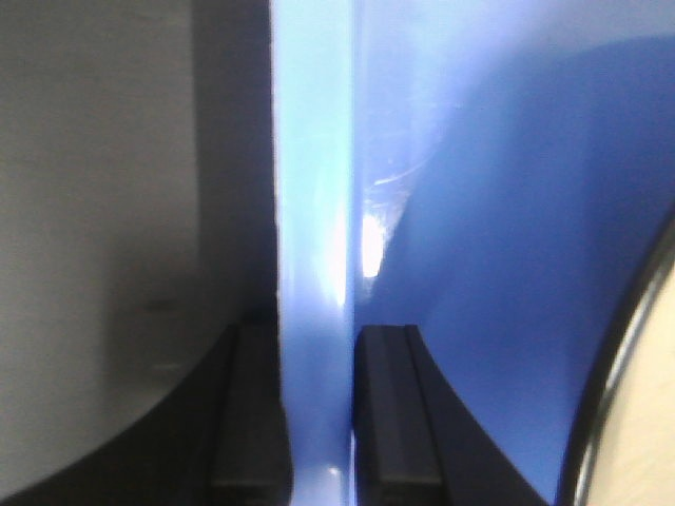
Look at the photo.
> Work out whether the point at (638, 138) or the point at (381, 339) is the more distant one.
The point at (638, 138)
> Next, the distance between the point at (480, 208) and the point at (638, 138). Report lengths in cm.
4.8 cm
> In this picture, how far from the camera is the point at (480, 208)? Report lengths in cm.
13.1 cm
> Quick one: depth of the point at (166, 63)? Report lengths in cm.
12.8 cm
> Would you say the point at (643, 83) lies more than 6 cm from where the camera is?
Yes
